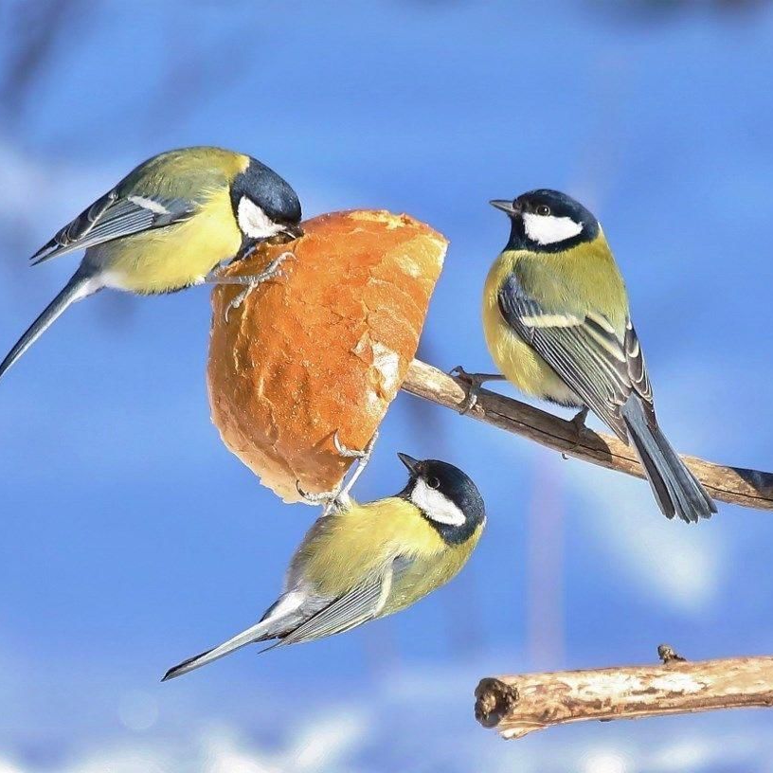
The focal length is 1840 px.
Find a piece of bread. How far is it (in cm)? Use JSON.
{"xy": [320, 343], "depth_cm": 62.3}
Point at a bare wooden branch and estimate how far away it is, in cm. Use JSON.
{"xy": [763, 495], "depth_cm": 71.7}
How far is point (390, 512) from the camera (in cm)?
67.6
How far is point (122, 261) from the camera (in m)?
0.69
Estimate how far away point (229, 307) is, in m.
0.64
